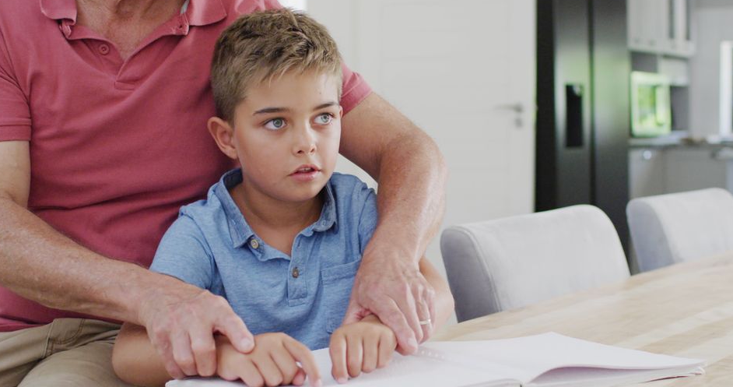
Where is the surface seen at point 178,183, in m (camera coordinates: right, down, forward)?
(-0.29, -0.02, 1.46)

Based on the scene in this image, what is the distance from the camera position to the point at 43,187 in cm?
143

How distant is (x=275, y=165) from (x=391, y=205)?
190mm

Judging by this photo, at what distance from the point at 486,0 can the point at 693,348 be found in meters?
3.22

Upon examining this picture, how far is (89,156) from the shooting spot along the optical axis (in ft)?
4.67

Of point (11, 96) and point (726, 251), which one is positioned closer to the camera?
point (11, 96)

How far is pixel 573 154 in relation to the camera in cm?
514

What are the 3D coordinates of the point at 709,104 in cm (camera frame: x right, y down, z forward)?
(252, -65, 675)

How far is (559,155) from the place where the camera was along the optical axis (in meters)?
5.03

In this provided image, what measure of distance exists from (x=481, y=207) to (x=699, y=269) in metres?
2.51

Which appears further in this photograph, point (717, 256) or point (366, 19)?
point (366, 19)

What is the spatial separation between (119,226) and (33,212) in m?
0.13

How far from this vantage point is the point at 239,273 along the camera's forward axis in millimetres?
1308

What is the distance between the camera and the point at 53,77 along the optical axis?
1395mm

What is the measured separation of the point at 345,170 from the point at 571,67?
67.3 inches

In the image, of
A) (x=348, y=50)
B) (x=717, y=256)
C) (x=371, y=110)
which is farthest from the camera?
(x=348, y=50)

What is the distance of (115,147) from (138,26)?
200mm

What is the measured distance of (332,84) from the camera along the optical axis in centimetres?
135

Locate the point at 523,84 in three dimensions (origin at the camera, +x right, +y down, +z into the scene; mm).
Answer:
(710, -493, 4169)

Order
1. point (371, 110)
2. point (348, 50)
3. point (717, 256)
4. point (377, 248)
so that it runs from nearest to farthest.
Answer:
point (377, 248) → point (371, 110) → point (717, 256) → point (348, 50)

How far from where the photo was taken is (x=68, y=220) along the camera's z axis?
1434 millimetres

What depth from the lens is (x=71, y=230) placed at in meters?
1.43

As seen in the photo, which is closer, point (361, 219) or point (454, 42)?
point (361, 219)
